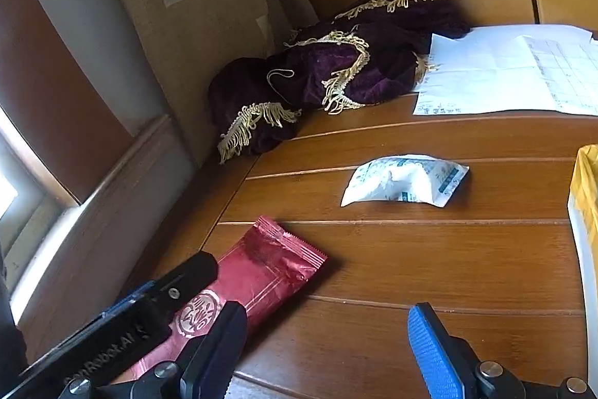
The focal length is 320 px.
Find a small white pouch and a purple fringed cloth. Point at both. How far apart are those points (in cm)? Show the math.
Small white pouch: at (402, 177), depth ≈ 20.2 cm
Purple fringed cloth: at (337, 75), depth ≈ 34.5 cm
Offset across the image ≈ 14.9 cm
Depth offset = 34.5 - 20.2 = 14.3 cm
Straight-line distance = sqrt(offset across the image^2 + depth offset^2) = sqrt(14.9^2 + 14.3^2) = 20.7 cm
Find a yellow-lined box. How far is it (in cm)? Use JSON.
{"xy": [595, 261], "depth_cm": 10.4}
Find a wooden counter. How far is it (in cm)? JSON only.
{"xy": [368, 261], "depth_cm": 20.7}
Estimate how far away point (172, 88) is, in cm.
33.3
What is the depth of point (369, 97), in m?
0.335
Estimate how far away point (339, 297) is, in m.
0.197
